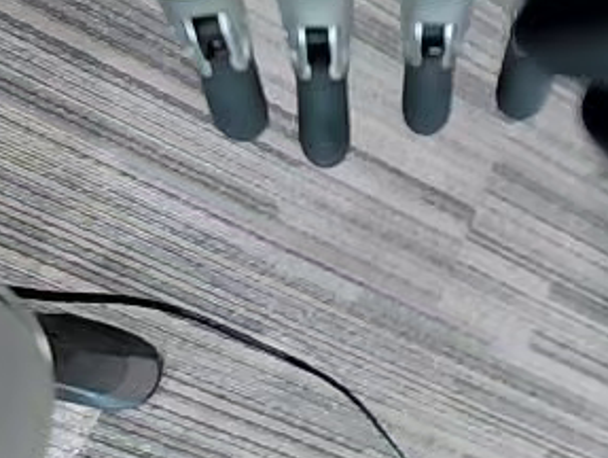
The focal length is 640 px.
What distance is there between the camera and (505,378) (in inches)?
26.51

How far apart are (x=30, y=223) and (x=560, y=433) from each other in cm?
57.7

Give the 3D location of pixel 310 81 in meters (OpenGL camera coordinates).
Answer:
(0.002, 0.036, -0.161)

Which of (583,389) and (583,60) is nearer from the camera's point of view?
(583,60)

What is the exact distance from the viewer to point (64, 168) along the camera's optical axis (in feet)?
1.95

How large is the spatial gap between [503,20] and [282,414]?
0.50 meters

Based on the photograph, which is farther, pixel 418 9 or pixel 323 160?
pixel 323 160

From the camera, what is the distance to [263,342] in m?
0.63

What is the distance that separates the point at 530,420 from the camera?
2.211 ft

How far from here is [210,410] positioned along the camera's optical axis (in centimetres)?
61.9

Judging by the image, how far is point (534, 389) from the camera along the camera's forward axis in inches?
26.71

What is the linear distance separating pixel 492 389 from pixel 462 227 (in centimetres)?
17.9

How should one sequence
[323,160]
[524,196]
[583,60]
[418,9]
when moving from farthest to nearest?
[524,196]
[323,160]
[418,9]
[583,60]

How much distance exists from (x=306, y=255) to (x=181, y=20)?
51.9 cm

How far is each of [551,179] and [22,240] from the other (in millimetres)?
540

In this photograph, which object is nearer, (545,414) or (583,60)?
(583,60)

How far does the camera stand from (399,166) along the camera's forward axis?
67.5 cm

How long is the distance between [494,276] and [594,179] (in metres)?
0.17

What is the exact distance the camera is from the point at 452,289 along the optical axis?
26.49 inches

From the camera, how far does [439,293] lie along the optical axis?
2.197 ft

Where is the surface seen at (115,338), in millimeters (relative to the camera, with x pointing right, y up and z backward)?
(-168, -99, -600)

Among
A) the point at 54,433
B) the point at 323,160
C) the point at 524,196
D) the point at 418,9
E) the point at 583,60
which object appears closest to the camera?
the point at 583,60

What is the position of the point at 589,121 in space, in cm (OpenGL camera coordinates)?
(4.1, 1.5, -8.8)
